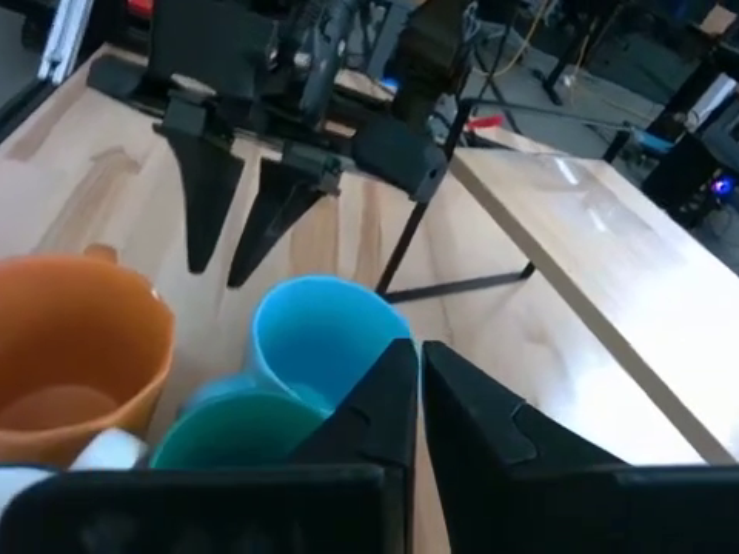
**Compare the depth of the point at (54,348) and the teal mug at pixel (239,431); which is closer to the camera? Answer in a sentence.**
In the comparison between the point at (54,348) and the teal mug at pixel (239,431), the closer to the camera is the teal mug at pixel (239,431).

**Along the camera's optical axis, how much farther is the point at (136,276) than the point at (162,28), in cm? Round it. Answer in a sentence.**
Relative to the point at (162,28), the point at (136,276) is further back by 3cm.

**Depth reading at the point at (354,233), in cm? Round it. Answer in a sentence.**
The estimated depth of the point at (354,233) from the camera is 48cm.

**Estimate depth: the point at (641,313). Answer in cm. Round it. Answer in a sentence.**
As far as I can tell, the point at (641,313) is 28cm from the camera.

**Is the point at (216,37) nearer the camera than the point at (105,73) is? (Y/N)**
Y.

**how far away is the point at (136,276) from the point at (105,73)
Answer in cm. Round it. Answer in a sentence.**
The Euclidean distance from the point at (105,73) to the point at (136,276) measures 11cm.

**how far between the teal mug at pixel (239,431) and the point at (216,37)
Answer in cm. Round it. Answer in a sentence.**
From the teal mug at pixel (239,431) to the point at (216,37) it is 16cm.

